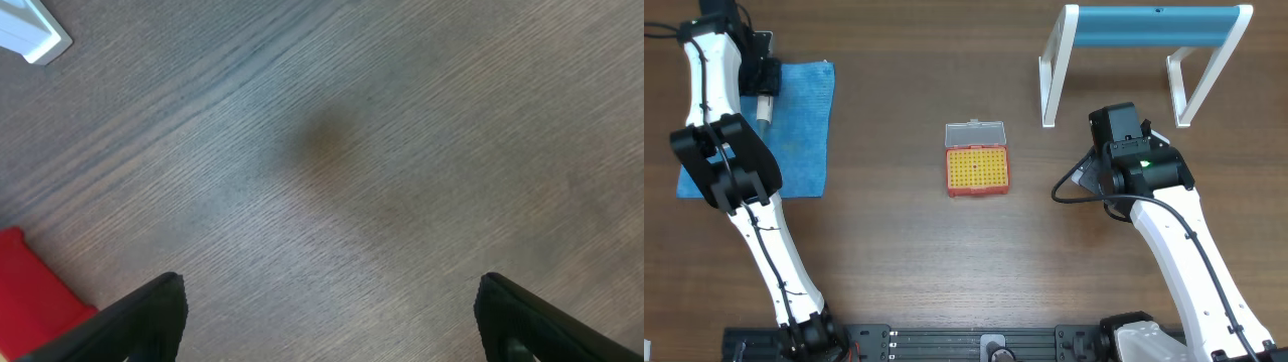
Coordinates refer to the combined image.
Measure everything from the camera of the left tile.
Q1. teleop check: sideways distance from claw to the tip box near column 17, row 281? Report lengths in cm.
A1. left 19.1

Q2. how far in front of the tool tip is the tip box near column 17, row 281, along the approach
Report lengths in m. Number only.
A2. 0.079

